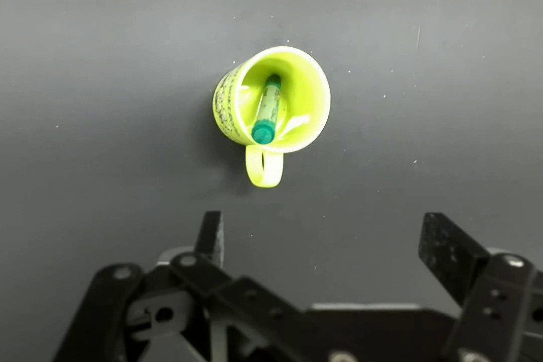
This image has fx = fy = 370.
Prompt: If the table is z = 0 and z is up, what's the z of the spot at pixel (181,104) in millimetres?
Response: 0

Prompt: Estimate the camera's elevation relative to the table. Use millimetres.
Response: 386

